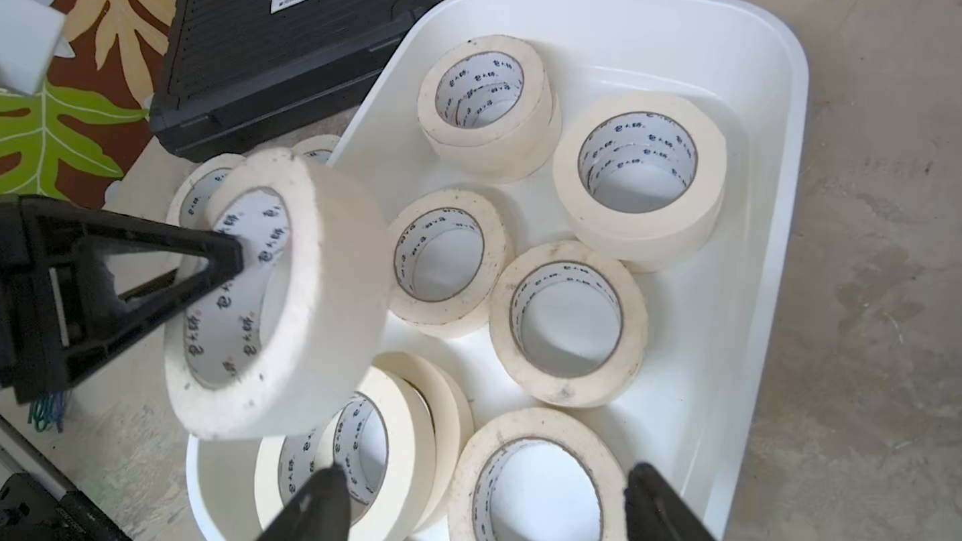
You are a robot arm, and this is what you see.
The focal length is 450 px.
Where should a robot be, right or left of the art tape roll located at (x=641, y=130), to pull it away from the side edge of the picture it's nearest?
left
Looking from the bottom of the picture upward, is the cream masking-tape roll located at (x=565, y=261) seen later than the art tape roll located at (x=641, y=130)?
no
